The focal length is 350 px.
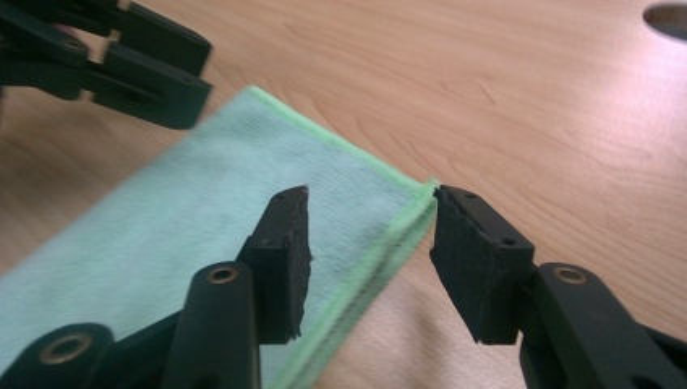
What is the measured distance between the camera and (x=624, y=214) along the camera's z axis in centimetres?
14.6

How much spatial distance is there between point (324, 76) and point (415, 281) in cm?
13.6

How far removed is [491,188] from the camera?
0.16 metres

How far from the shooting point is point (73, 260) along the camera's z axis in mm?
153

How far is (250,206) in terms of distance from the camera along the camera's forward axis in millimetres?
159

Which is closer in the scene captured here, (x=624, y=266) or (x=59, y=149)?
(x=624, y=266)

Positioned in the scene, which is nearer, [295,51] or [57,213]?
[57,213]

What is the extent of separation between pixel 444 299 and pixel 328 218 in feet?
0.18

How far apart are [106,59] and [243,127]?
6.9 centimetres

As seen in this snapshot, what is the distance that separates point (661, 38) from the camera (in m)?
0.21

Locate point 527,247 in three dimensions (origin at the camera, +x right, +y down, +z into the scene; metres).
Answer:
(0.036, 0.010, 0.068)

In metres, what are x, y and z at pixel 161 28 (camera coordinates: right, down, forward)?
(-0.084, -0.077, 0.163)

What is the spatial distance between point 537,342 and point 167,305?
0.391 ft

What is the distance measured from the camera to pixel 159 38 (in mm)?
165

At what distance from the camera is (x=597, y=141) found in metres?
0.17

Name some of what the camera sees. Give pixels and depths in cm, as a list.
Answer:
- cloth (201, 213): 16.0 cm

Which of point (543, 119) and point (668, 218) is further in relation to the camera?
point (543, 119)

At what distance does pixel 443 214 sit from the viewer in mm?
90
